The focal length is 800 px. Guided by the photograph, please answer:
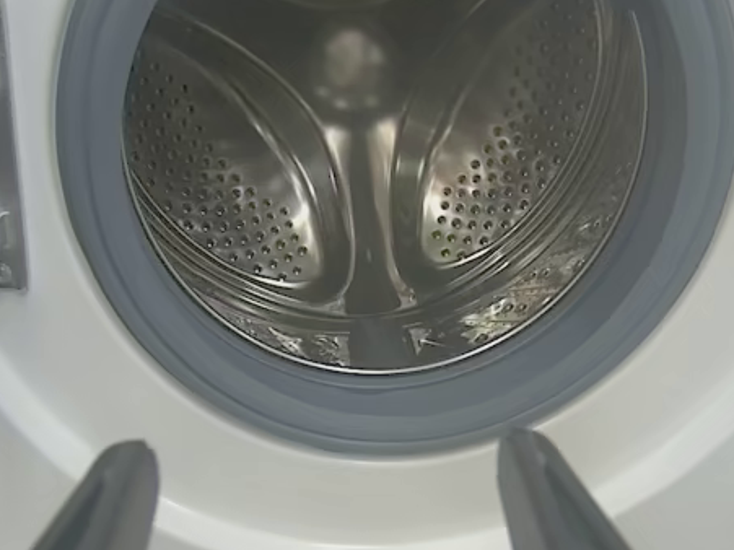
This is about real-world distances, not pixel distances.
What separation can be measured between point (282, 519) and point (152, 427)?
0.10m

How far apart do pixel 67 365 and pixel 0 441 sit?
0.164ft

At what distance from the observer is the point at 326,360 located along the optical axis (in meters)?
0.44

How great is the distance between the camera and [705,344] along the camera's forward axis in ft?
1.43

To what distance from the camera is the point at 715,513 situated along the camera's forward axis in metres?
0.47

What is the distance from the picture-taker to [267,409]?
0.42 meters

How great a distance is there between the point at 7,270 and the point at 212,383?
11.1 cm

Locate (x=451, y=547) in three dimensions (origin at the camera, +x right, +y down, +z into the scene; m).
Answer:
(0.050, 0.162, 0.477)

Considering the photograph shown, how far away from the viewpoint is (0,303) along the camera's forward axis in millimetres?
377

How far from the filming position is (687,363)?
44.2cm

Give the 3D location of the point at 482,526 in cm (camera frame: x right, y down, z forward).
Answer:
(6.9, 14.9, 47.9)

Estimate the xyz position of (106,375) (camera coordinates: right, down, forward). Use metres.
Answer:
(-0.129, 0.049, 0.399)

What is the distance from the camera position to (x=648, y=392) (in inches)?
17.64

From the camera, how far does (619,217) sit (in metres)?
0.42

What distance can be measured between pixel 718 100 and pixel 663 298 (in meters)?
0.10

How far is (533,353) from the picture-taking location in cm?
44.4
